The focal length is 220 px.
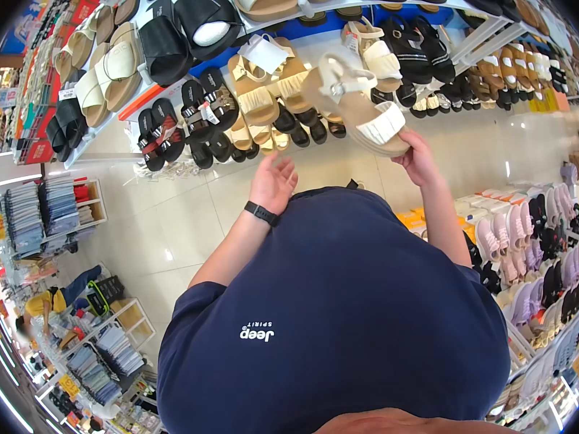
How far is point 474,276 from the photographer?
31.8 cm

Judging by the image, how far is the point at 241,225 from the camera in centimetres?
40.1

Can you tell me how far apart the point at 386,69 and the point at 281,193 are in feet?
1.443

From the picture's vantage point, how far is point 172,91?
596 millimetres

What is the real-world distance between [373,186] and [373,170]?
11.3 cm

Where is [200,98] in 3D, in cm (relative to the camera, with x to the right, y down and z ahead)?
(-27.6, -36.9, 57.7)

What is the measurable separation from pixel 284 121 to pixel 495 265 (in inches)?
53.44

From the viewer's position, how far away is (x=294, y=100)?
1.767ft

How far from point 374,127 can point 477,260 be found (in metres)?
1.022

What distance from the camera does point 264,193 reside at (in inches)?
15.93

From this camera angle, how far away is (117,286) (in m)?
2.406

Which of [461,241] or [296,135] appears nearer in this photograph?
[461,241]

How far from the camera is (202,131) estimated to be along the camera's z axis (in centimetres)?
59.2

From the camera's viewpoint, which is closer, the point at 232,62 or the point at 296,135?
the point at 232,62

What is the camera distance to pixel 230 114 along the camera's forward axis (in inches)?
22.47

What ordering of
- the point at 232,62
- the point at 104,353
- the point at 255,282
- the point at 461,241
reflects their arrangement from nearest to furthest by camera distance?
the point at 255,282, the point at 461,241, the point at 232,62, the point at 104,353

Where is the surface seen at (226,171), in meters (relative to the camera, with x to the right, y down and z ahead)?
(-0.488, -0.359, 1.664)

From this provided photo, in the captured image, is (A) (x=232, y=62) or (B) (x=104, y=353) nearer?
(A) (x=232, y=62)

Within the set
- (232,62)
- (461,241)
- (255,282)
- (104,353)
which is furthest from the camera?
(104,353)

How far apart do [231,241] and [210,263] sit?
0.062 metres

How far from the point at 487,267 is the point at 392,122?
1.174 meters

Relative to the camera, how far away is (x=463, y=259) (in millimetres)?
330

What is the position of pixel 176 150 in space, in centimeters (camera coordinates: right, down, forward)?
(-36.1, -21.5, 62.5)
